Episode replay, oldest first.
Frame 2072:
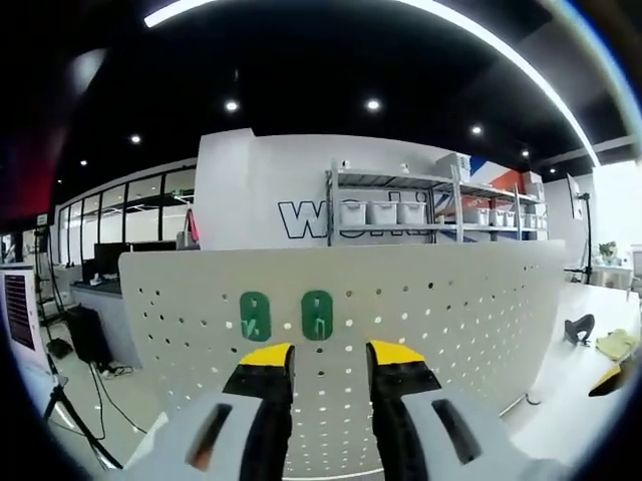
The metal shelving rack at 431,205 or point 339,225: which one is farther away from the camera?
metal shelving rack at 431,205
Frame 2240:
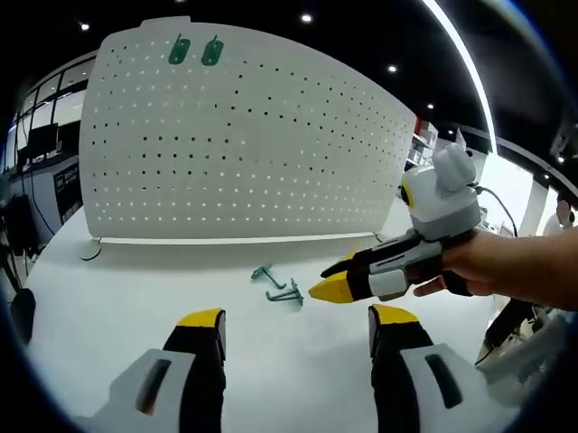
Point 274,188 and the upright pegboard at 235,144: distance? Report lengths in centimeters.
10.1
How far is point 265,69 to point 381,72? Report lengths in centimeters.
380.2
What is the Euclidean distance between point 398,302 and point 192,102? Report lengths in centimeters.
45.4
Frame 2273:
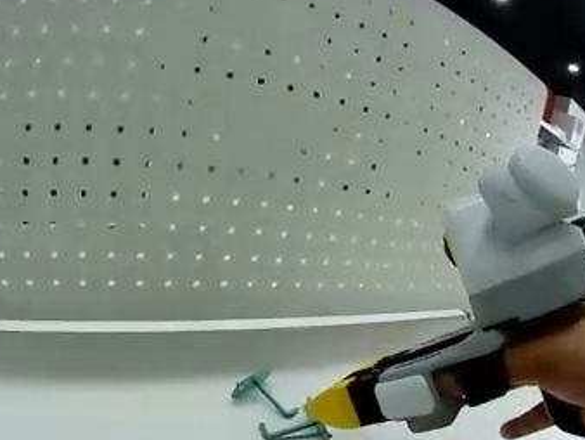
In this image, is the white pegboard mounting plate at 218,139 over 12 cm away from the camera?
Yes.
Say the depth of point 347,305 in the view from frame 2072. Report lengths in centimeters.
17.0
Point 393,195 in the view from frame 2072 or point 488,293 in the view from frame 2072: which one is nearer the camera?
point 488,293 in the view from frame 2072
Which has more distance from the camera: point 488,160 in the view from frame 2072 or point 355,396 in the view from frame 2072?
point 488,160 in the view from frame 2072
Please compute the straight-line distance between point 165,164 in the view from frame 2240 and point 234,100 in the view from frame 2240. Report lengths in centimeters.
13.7
